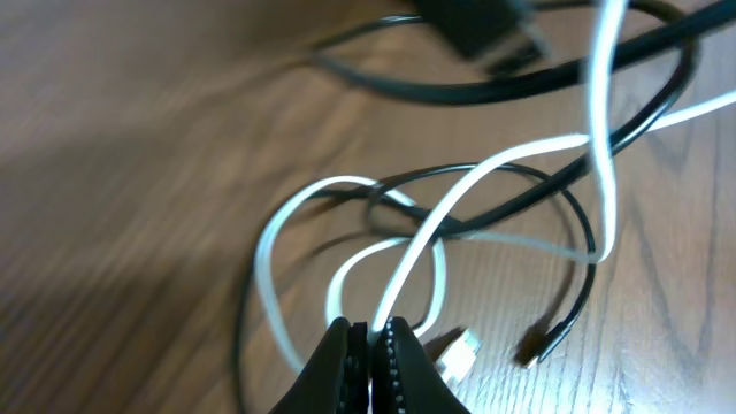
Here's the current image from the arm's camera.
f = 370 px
how far point <380, 78> from point <403, 292>
I need it in mm. Tell me briefly.
Going straight from point <380, 78> to point <403, 292> covers 142 millimetres.
If I'm looking through this camera, how far away is point <697, 354>? I need it in mm. Tell me briefly.
The distance between the lens and point <697, 354> is 214 millimetres.
From where this photo was taken, how far away is point <324, 79>? I need it in mm. Tell me briefly.
The camera sees point <324, 79> at a depth of 242 millimetres.
For this photo, is point <595, 243> or point <31, 393> closer to the camera? Use a full sentence.
Of point <595, 243> and point <31, 393>, the shallower in depth is point <31, 393>.
How far is point <380, 78> from where the picture was taken? I need it in mm. Tell me briefly.
The camera depth at point <380, 78> is 250 millimetres.
What's the camera depth reading for point <212, 154>? I need it in mm. Use a full sentence.
From the viewpoint of this photo, point <212, 154> is 209 millimetres away.
Estimate depth: point <403, 292>. I need it in mm. Use a full sentence.
Seen from the camera, point <403, 292> lies at a depth of 198 millimetres.
